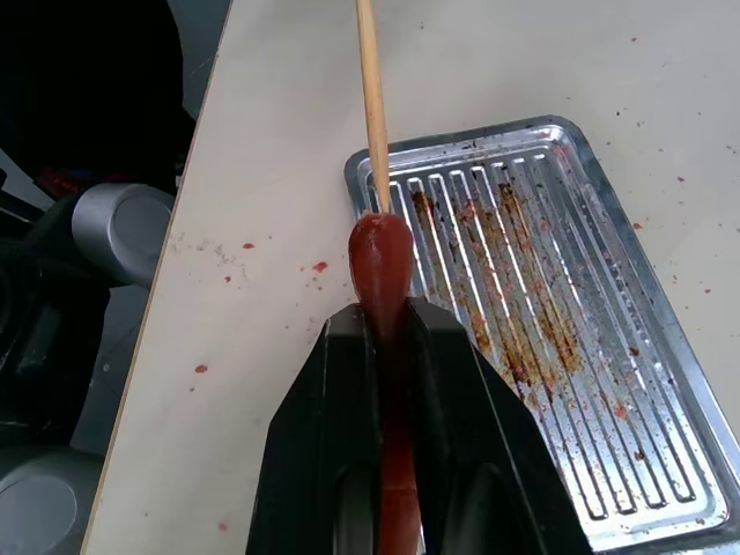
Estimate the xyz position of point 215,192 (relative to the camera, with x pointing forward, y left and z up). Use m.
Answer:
(0.285, 0.092, 0.052)

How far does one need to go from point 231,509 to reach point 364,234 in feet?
0.59

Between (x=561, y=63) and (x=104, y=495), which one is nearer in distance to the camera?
(x=104, y=495)

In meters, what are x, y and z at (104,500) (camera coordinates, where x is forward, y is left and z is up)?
(0.216, 0.123, -0.107)

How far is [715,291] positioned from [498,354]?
0.12 metres

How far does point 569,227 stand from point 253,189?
189 mm

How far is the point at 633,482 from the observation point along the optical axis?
0.676 ft

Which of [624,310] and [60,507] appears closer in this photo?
[624,310]

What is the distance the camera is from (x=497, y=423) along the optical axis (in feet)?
0.20

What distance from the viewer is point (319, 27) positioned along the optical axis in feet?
1.12

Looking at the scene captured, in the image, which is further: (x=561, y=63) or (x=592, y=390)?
(x=561, y=63)

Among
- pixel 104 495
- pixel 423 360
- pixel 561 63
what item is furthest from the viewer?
pixel 561 63

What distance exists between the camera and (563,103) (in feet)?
0.98

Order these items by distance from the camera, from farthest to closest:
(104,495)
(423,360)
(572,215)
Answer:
(572,215), (104,495), (423,360)

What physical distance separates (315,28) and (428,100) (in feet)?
0.36

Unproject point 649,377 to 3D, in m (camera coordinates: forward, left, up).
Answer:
(0.223, -0.142, -0.050)

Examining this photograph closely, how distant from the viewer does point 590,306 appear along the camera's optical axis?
24.0 cm

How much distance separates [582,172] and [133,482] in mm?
294

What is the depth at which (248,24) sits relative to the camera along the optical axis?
0.35m

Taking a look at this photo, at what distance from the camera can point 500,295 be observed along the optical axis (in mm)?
246

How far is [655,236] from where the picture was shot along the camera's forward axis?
259mm

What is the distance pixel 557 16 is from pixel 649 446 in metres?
0.30

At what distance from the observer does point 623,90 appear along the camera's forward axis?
301 mm
